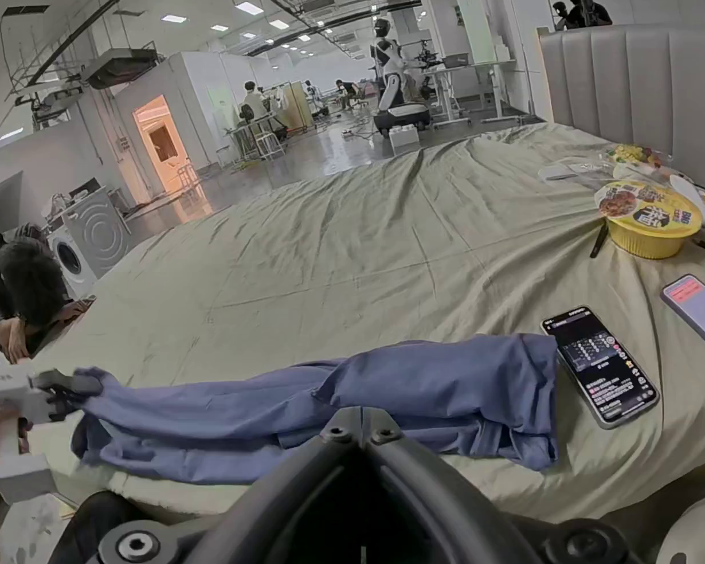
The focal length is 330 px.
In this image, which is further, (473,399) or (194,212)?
(194,212)

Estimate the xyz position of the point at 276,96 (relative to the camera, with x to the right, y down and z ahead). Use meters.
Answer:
(-1.684, -4.040, 6.237)

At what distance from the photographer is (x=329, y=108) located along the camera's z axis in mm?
6353

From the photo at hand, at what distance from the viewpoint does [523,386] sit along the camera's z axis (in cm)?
24.6

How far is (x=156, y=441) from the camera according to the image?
335 mm

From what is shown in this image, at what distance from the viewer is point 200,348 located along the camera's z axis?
0.501 metres

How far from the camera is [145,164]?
252.03 inches

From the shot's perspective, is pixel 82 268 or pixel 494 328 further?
pixel 82 268

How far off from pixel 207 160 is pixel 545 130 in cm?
719.5

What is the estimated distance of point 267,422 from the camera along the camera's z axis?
31.2 cm

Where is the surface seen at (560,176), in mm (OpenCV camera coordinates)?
(470, -237, 611)

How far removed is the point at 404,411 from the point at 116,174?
838.7 cm

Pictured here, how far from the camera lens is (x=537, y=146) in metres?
0.802

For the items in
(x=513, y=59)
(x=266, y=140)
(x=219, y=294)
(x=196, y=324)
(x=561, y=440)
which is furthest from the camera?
(x=266, y=140)

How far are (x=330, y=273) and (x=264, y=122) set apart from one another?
6.464 meters

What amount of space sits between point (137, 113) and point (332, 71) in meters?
4.697

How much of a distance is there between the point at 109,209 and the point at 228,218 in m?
2.160

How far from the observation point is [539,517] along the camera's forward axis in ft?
0.714

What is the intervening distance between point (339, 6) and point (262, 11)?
1729 mm

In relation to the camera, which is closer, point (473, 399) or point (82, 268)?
point (473, 399)

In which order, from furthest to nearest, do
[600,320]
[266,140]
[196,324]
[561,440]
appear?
1. [266,140]
2. [196,324]
3. [600,320]
4. [561,440]

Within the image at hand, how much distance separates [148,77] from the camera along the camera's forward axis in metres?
5.465

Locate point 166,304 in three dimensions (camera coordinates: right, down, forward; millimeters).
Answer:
(-437, 54, 686)
